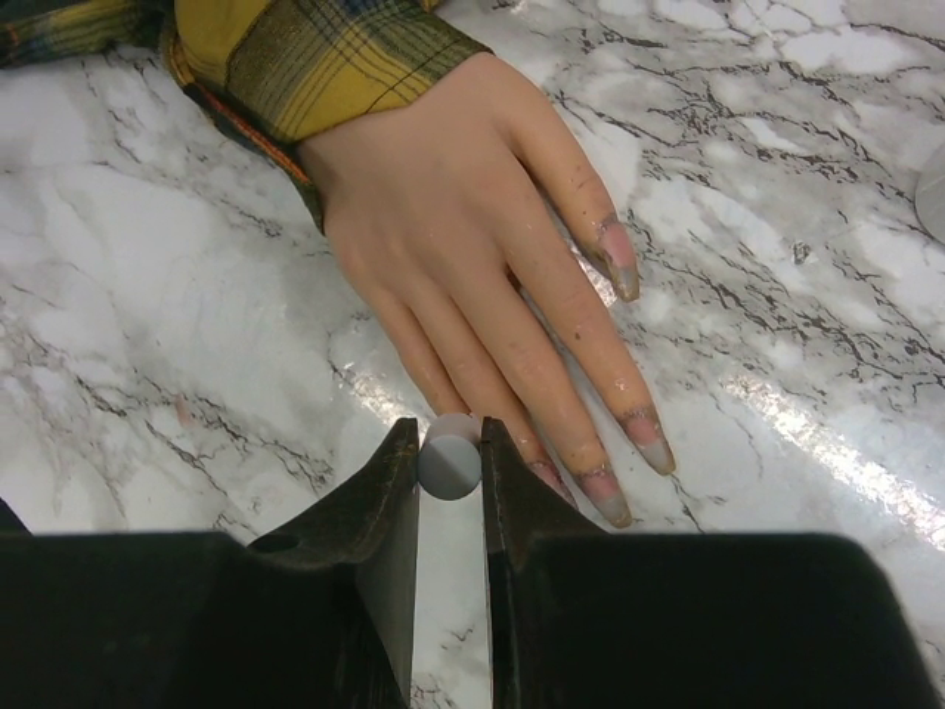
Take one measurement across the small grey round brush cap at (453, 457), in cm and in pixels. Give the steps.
True span ≈ 1.3 cm
Edge pixels: (420, 457), (480, 457)
Apparent span = 480 - 420 = 60 px
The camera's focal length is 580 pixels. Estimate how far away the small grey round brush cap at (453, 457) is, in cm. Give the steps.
Distance = focal length × true span / apparent span = 580 × 1.3 / 60 = 12.6 cm
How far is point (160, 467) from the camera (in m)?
0.233
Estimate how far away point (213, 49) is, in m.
0.179
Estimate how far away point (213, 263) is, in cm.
23.0
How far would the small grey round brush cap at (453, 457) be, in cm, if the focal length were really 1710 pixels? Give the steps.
Distance = focal length × true span / apparent span = 1710 × 1.3 / 60 = 37.0 cm
